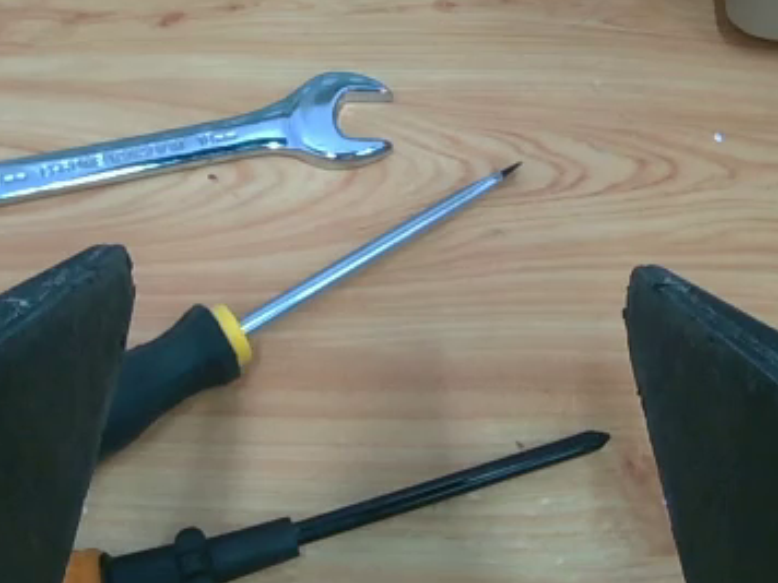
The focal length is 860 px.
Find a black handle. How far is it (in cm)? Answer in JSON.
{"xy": [189, 359], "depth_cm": 20.8}
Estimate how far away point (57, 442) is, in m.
0.120
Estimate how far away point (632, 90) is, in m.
0.282
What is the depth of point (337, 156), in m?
0.260
